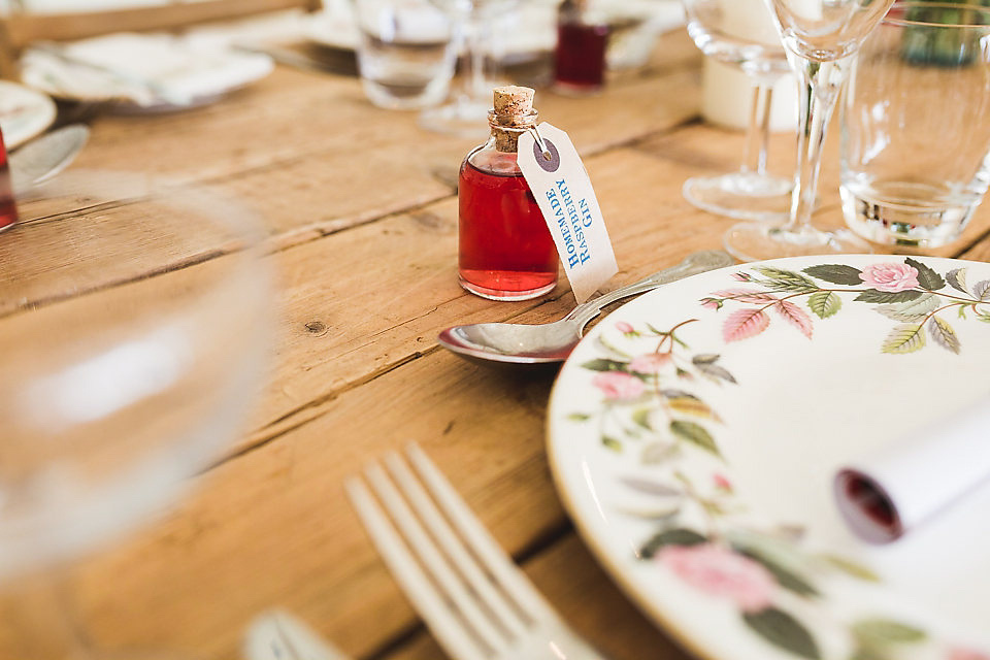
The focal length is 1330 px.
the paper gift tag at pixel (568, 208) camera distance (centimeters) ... 54.4
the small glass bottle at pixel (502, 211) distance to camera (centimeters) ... 53.7
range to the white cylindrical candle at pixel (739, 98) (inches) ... 31.3
